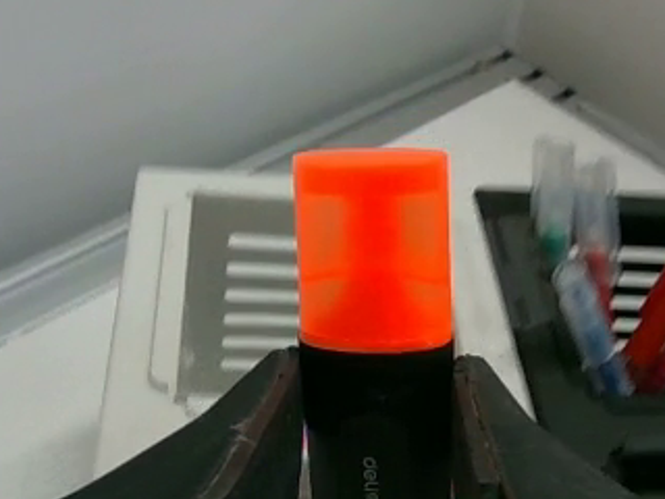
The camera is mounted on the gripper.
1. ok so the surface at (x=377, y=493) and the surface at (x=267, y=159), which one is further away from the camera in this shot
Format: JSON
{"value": "surface at (x=267, y=159)"}
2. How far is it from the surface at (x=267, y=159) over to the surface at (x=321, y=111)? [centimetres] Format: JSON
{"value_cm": 6.2}
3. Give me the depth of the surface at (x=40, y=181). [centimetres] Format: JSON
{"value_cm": 41.3}
